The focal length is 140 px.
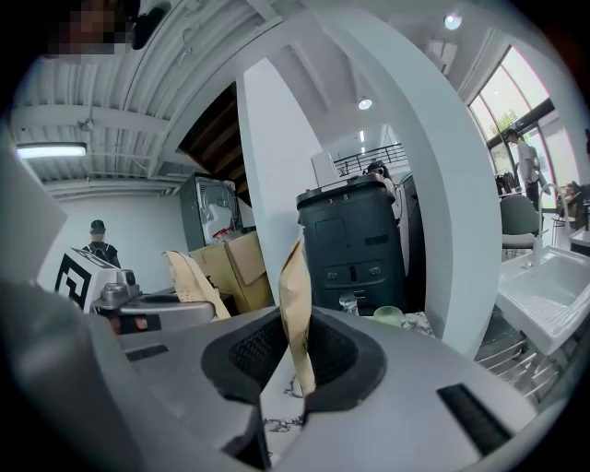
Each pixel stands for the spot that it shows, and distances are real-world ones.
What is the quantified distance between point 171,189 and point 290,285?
11.494 ft

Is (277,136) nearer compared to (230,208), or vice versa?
(277,136)

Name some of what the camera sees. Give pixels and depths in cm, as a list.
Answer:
- dark cabinet [355,243]: 67.3 cm

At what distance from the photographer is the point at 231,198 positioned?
5.286ft

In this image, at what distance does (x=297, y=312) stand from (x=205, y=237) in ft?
4.920

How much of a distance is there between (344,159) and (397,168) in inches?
82.99

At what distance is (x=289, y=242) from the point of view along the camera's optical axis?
0.946 meters

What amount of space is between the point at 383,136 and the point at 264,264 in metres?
6.287

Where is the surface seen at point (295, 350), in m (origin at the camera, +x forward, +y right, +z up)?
(0.088, -0.001, -0.087)

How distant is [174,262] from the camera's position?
0.124m

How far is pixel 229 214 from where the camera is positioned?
1.543 metres

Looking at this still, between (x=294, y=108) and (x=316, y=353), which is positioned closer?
(x=316, y=353)

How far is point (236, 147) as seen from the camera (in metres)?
1.704

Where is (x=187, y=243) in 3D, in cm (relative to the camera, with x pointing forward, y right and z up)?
(145.1, -133.7, -9.3)

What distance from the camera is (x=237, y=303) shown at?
0.759 metres

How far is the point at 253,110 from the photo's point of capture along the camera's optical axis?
820mm

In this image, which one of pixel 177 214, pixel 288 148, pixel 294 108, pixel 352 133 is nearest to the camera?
pixel 288 148

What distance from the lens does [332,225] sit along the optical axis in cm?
71.2
